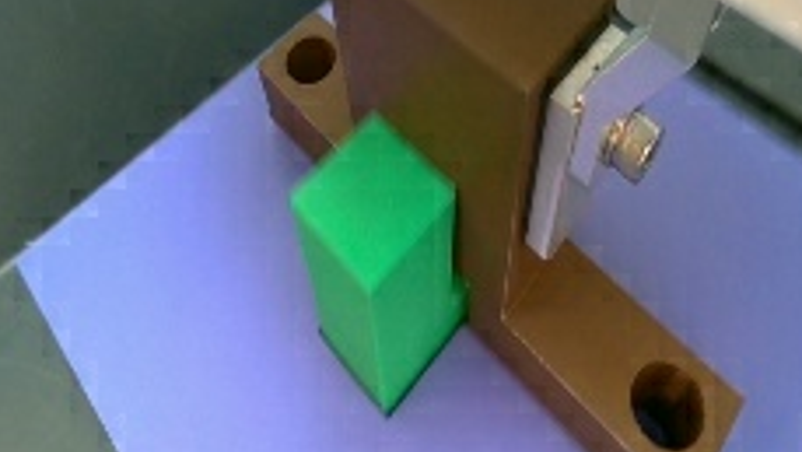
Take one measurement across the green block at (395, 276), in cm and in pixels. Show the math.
True size ≈ 6.5 cm
Edges: (301, 182), (454, 335)
Apparent size = √((454 - 301)² + (335 - 182)²) = 216 px
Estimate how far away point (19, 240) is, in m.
0.26
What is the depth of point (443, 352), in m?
0.18
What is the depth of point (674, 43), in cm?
9.2
